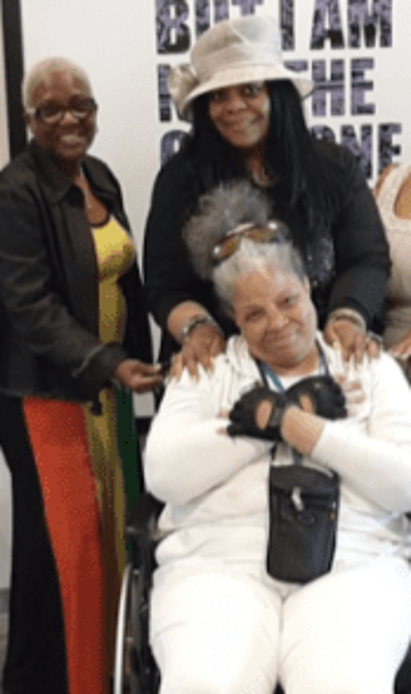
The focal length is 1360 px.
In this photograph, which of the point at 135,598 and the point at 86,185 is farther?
the point at 86,185

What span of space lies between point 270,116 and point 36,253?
59cm

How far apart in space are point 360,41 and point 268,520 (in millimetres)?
1589

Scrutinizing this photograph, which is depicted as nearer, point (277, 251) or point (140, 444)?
point (277, 251)

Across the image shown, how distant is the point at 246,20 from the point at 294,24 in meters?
0.85

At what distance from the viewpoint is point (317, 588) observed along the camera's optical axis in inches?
97.7

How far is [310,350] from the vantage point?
2.61 m

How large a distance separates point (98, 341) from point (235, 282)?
485 mm

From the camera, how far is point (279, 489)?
2487mm

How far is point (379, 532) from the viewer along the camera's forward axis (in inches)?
101

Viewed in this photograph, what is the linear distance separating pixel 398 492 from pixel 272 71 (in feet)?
2.83

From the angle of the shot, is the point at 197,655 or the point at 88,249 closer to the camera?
the point at 197,655

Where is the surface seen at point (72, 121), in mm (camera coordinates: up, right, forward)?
(488, -289, 2911)

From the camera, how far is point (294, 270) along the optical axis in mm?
2569

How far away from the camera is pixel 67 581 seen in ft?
10.3

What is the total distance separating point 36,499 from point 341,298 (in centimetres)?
89

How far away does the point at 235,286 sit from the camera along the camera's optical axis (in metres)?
2.55

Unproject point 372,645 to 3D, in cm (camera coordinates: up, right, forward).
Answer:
(-51, 29, 238)

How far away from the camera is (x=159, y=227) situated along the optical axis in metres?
2.89

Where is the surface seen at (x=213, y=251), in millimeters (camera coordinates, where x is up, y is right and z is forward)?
(190, 16, 2690)

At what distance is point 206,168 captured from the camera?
280cm
